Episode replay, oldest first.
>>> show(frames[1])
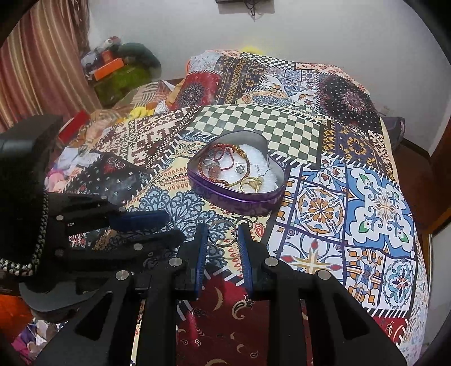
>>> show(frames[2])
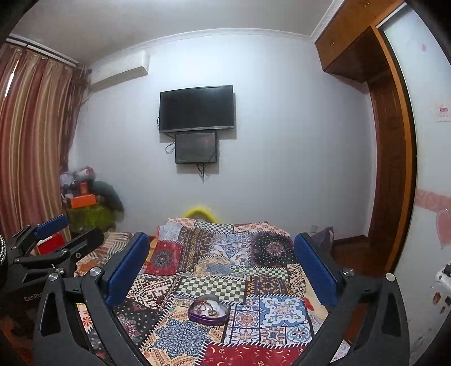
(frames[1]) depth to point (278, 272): 3 in
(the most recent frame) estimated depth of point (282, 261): 30 in
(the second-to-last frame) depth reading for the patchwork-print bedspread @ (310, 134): 9 in
